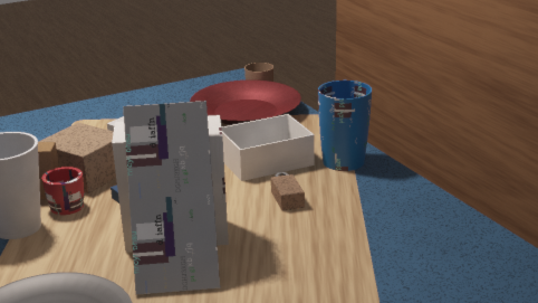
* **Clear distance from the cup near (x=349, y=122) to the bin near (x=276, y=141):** 0.9 cm
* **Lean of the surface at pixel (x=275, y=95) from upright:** 61°
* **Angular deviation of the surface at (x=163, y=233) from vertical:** 33°
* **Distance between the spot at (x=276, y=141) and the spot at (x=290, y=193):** 19.1 cm
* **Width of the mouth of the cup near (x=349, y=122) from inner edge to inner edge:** 6.7 cm
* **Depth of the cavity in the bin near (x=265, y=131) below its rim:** 4.3 cm
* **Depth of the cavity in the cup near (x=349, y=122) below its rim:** 10.1 cm
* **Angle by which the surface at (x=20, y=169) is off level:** 83°
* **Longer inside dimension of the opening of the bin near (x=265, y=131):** 10.4 cm
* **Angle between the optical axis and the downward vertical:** 65°
